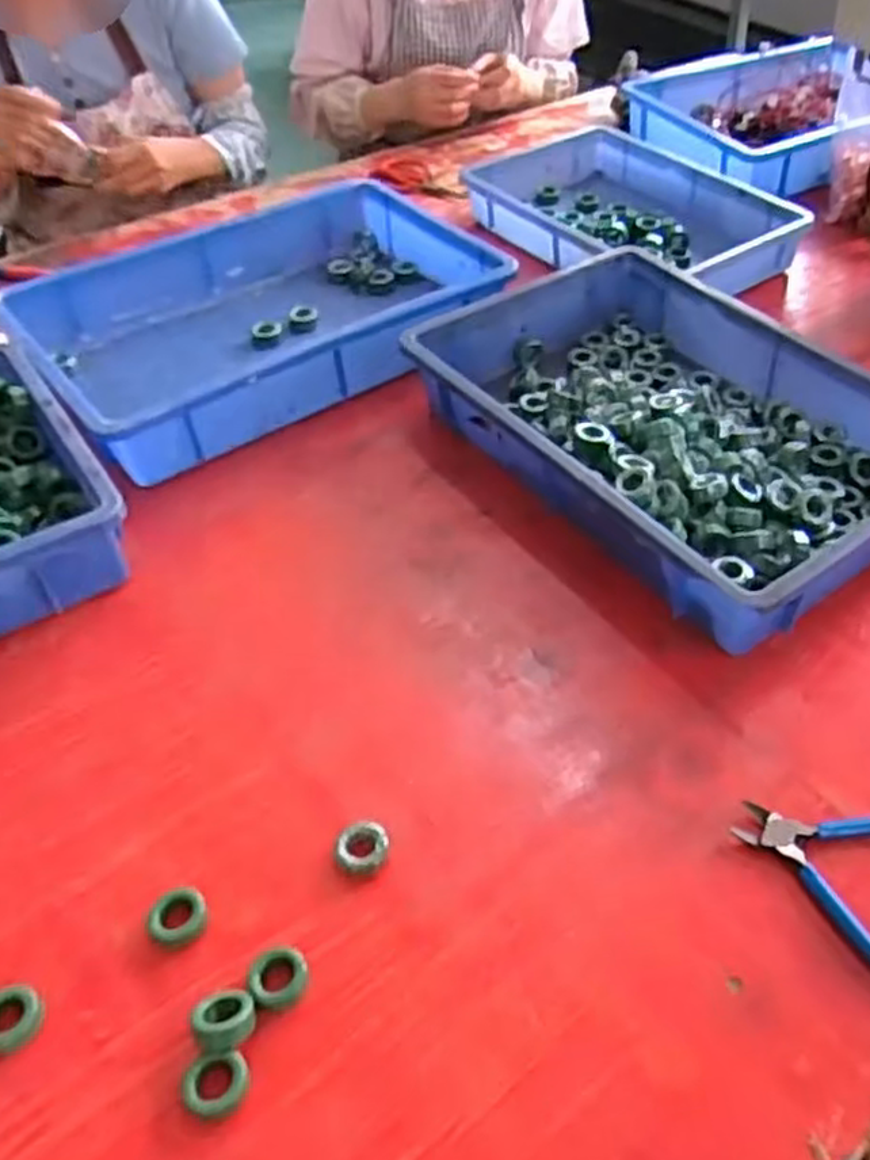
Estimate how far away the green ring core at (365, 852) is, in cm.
54.3
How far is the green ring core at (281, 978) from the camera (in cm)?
49.0
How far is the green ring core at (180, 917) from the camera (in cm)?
51.6
